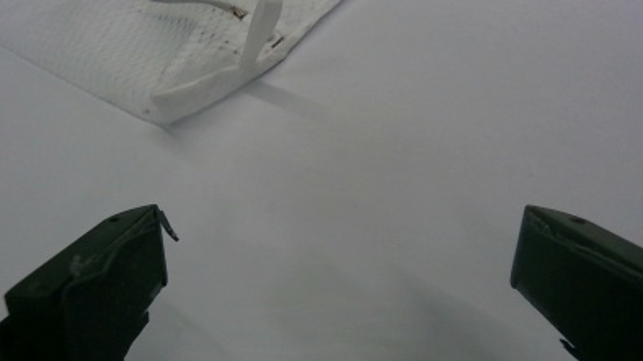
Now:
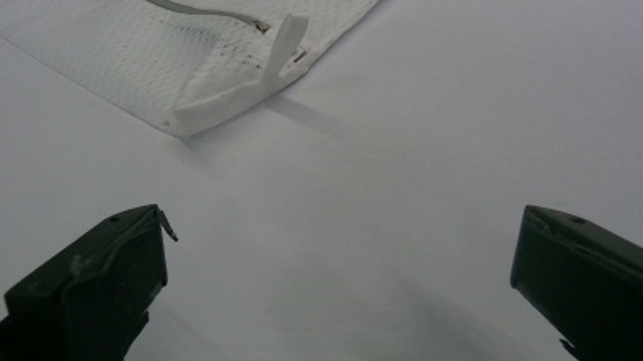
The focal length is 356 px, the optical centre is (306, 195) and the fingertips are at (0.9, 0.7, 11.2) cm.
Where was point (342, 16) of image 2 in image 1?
[319, 1]
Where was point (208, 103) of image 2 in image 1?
[185, 89]
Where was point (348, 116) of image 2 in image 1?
[327, 100]
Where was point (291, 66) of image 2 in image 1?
[269, 51]
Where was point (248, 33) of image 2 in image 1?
[226, 20]
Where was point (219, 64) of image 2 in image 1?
[196, 51]
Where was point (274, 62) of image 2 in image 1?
[251, 48]
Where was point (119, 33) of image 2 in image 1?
[97, 23]
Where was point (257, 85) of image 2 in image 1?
[235, 71]
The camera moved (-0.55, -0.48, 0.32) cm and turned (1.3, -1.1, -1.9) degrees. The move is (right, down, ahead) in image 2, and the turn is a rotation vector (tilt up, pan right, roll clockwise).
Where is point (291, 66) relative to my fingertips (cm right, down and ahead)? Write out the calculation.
Same point in image 1: (269, 51)
Lens distortion: small
Corrected for the turn = (269, 51) rotated by (-1.3, 1.1, 1.9) degrees = (281, 60)
Shift in x = 281 - 291 = -10 px
Pixels from centre = 281 - 306 = -25 px
Depth = (focal length * move right - pixels from centre * move ahead) / shift = (356 * (-0.55) - (-25) * 0.32) / (-10) = (-195.8 - (-8)) / (-10) = -187.8 / (-10) = 18.8 cm
Right of the camera = (x - centre x) * depth / focal length = (291 - 306) * 18.8 / 356 = -0.8 cm
Down from the camera = (y - centre y) * depth / focal length = (66 - 195) * 18.8 / 356 = -6.8 cm
From the fingertips = (right, down, depth) - fingertips = (-0.8, -6.8, 18.8) - (0.9, 0.7, 11.2) = (-1.7, -7.5, 7.6) cm
Is that point where the fingertips would close? no
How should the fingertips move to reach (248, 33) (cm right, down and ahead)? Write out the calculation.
Same point in image 1: (226, 20)
Lens distortion: small
Corrected for the turn = (226, 20) rotated by (-1.3, 1.1, 1.9) degrees = (240, 28)
Shift in x = 240 - 248 = -8 px, too small to triangulate
Estimated depth: about 19.1 cm
Right of the camera = (x - centre x) * depth / focal length = (248 - 306) * 19.1 / 356 = -3.1 cm
Down from the camera = (y - centre y) * depth / focal length = (33 - 195) * 19.1 / 356 = -8.7 cm
From the fingertips = (right, down, depth) - fingertips = (-3.1, -8.7, 19.1) - (0.9, 0.7, 11.2) = (-4.0, -9.4, 7.9) cm
Is that point where the fingertips would close? no
